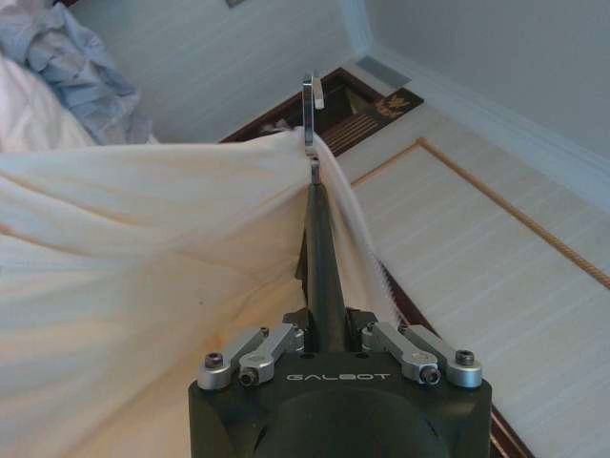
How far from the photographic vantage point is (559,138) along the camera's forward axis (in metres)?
2.235

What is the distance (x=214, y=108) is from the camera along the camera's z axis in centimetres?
356.6

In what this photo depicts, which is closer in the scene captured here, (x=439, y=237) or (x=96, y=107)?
(x=96, y=107)

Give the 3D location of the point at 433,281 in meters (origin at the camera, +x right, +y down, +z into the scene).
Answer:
(0.687, 0.254, 2.042)

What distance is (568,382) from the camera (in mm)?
1549

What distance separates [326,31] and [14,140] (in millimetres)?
3516

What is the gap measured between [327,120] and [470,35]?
1590 millimetres

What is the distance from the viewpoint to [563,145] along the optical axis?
7.259 feet

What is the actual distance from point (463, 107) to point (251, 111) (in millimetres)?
1990

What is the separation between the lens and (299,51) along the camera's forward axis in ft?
11.676

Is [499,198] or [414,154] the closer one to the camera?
[499,198]

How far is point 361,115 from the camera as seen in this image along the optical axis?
3131 mm

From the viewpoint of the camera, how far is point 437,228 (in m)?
2.234

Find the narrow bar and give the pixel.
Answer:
(322, 277)

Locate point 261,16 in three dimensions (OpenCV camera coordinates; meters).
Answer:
(-0.394, -1.890, 3.239)

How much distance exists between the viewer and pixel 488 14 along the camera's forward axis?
7.260ft

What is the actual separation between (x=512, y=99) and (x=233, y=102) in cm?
238.8

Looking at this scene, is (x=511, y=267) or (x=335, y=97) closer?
(x=511, y=267)
